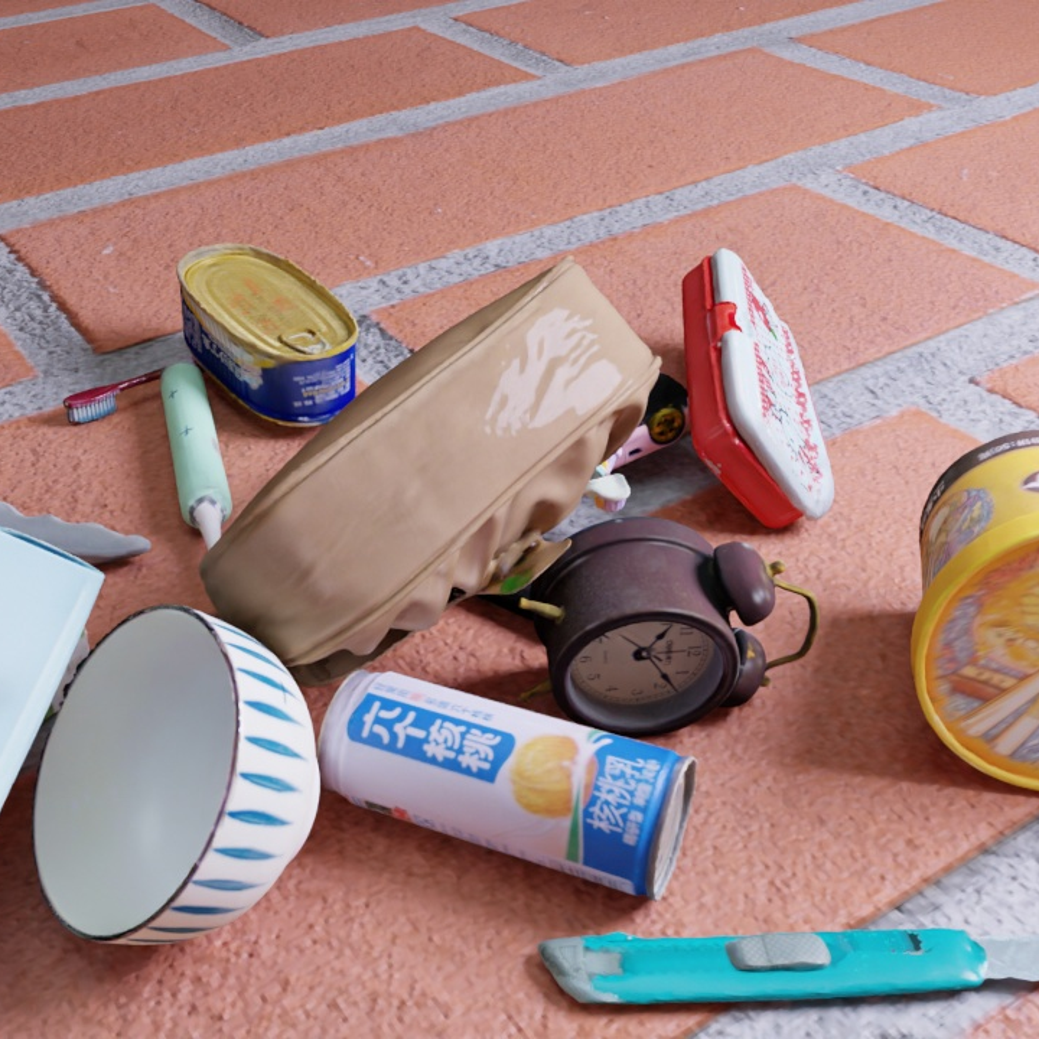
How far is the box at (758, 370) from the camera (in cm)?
71.3
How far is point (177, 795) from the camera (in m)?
0.443
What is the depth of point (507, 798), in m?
0.468
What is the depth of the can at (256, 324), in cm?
77.4
